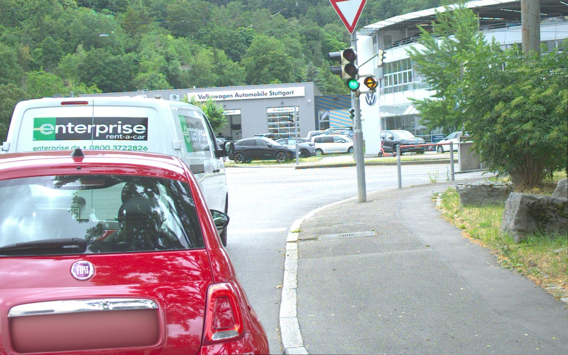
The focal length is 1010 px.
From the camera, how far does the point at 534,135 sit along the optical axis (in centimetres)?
1746

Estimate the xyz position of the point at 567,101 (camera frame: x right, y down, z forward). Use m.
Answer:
(5.13, -1.29, 18.23)

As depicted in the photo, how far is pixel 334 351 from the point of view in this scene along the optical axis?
7104 millimetres

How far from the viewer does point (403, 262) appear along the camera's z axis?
1088 centimetres

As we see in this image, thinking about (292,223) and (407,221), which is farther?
(292,223)

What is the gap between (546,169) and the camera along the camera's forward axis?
18.4 meters

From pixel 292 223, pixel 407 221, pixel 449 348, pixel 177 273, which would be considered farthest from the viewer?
pixel 292 223

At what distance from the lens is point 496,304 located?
8513 millimetres

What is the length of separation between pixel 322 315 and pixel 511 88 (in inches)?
430

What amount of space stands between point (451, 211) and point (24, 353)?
12713mm

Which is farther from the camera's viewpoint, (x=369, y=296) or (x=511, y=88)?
(x=511, y=88)

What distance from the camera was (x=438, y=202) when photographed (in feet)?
58.4

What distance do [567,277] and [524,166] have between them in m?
9.11

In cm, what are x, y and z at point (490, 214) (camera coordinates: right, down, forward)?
(300, 58, 1457)

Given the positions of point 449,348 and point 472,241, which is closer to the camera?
point 449,348

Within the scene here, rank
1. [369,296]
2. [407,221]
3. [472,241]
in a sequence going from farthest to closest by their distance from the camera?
[407,221], [472,241], [369,296]

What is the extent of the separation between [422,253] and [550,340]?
4612mm

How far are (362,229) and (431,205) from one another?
356 cm

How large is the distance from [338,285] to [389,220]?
5792 mm

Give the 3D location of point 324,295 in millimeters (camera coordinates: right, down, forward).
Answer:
(392, 1112, 9348)

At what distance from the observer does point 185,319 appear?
13.6ft

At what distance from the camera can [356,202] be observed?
20.5 m

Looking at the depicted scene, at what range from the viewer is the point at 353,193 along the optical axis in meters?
23.6
